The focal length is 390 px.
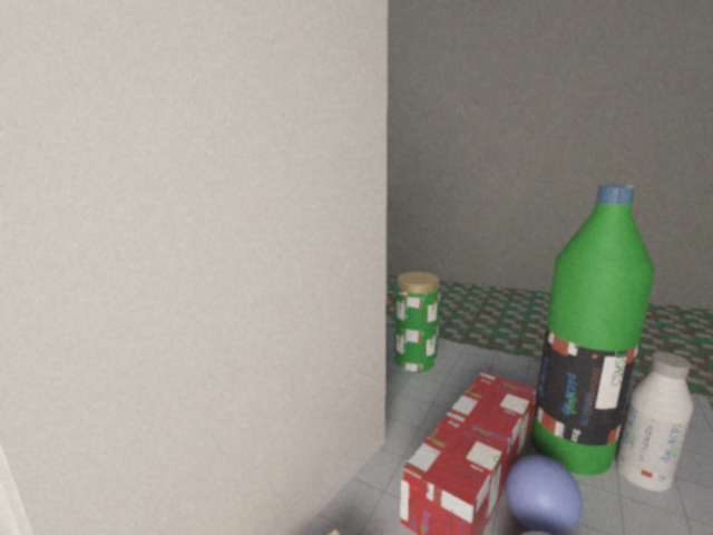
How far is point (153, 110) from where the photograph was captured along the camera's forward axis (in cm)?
20.5

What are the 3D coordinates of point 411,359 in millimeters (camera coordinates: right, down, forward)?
(88, 146, 622)

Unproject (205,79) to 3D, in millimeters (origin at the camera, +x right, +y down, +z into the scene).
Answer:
(-87, -108, 225)

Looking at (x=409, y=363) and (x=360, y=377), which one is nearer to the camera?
(x=360, y=377)

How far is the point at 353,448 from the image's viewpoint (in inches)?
16.88

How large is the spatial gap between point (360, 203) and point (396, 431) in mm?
309

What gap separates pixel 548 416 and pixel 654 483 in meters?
0.116

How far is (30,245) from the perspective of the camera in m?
0.174

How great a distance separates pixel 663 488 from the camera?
0.412 metres

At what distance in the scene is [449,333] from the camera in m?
2.688

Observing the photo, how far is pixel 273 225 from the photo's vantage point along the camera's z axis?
284 mm

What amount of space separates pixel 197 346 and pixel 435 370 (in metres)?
0.466

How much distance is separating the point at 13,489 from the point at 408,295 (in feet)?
1.566

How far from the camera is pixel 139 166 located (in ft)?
0.672

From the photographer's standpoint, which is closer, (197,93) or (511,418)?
(197,93)

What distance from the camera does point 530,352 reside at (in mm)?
2429

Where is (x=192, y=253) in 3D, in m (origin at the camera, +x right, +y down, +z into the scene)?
(-0.100, -0.008, 0.237)

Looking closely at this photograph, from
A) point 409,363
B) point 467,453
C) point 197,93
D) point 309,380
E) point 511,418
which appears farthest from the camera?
point 409,363

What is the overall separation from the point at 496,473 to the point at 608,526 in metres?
0.122

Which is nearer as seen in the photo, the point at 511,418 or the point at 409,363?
the point at 511,418

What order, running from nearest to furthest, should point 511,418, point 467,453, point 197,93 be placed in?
point 197,93 < point 467,453 < point 511,418

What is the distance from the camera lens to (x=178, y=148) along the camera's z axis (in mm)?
220

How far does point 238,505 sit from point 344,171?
0.925 ft
